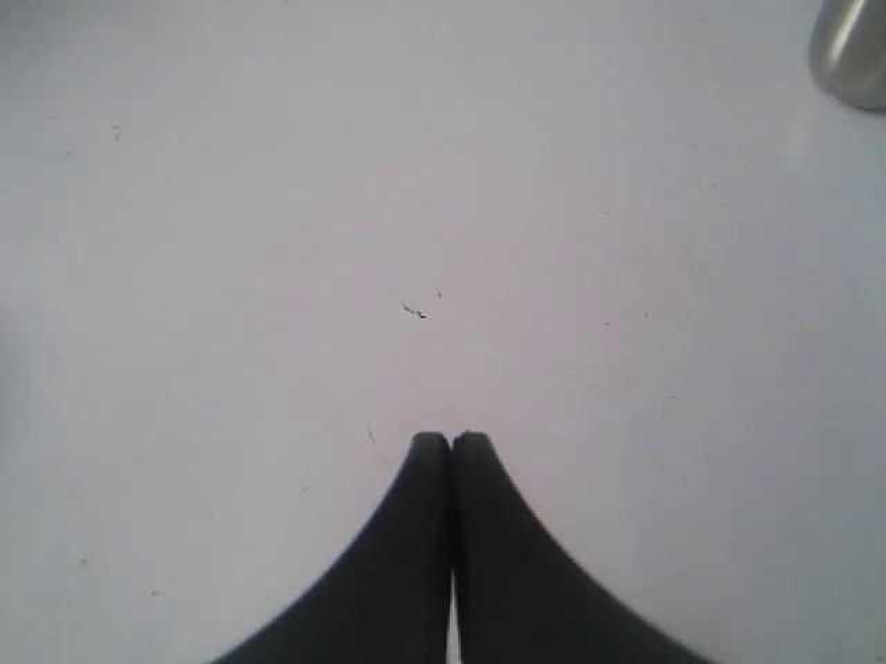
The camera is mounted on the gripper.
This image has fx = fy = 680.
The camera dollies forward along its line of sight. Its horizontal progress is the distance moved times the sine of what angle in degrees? 34 degrees
